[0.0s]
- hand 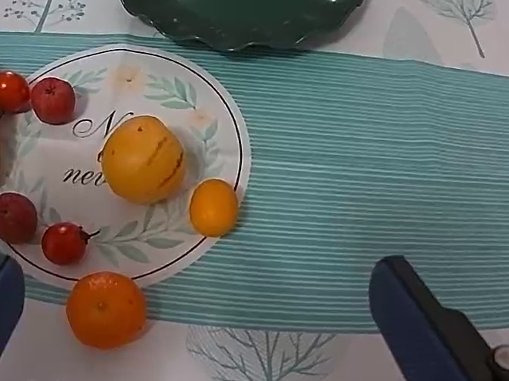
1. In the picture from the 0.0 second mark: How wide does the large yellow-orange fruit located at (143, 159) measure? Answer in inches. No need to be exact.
2
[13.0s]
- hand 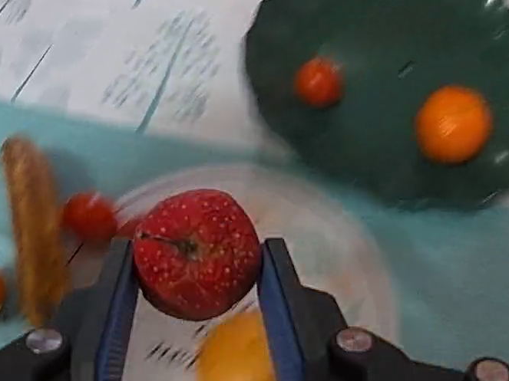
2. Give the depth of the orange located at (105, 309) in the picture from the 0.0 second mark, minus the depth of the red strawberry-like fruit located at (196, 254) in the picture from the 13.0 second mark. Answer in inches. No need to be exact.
5
